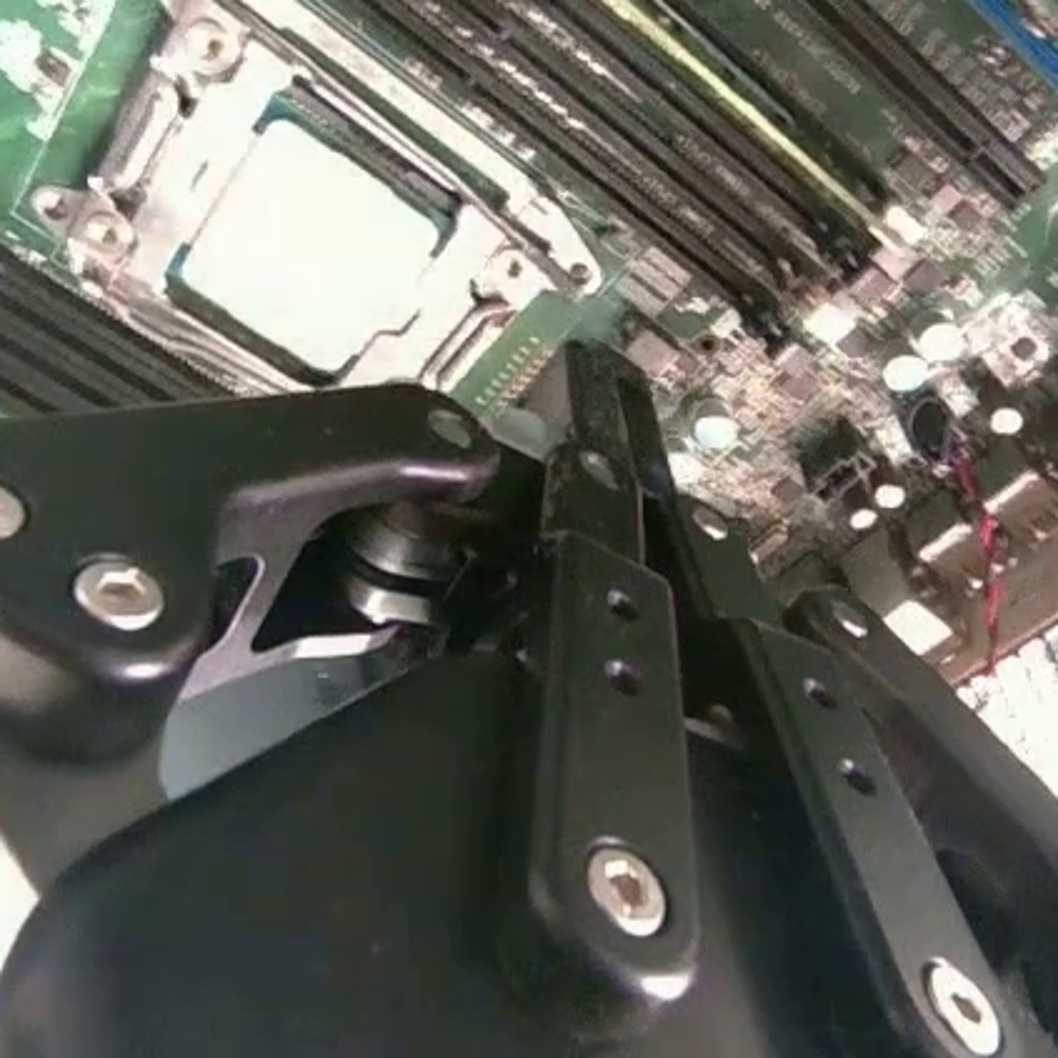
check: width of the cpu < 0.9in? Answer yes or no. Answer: no
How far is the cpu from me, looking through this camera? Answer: 8.0in
